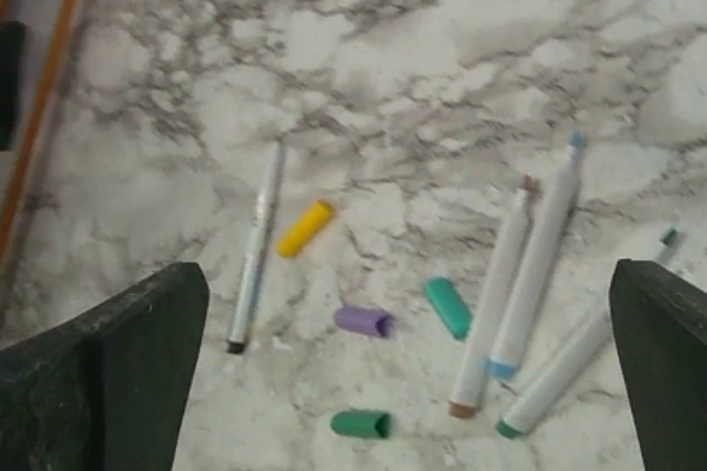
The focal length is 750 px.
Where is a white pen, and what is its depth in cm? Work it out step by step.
Location: (257, 244)
Endpoints: (235, 352), (279, 142)
Size in the image = √((279 - 235)² + (352 - 142)²) = 215 px
Actual size ≈ 12.7 cm
Depth = focal length × actual size / size in the image = 750 × 12.7 / 215 = 44.3 cm
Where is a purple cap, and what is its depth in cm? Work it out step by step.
Location: (369, 321)
Endpoints: (335, 314), (390, 325)
Size in the image = √((390 - 335)² + (325 - 314)²) = 56 px
Actual size ≈ 3.0 cm
Depth = focal length × actual size / size in the image = 750 × 3.0 / 56 = 40.2 cm
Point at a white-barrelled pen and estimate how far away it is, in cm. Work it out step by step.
Location: (466, 395)
Endpoints: (460, 416), (527, 177)
Size in the image = √((527 - 460)² + (416 - 177)²) = 248 px
Actual size ≈ 11.1 cm
Depth = focal length × actual size / size in the image = 750 × 11.1 / 248 = 33.6 cm
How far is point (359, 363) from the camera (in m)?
0.382
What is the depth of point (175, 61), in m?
0.555
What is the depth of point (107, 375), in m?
0.104
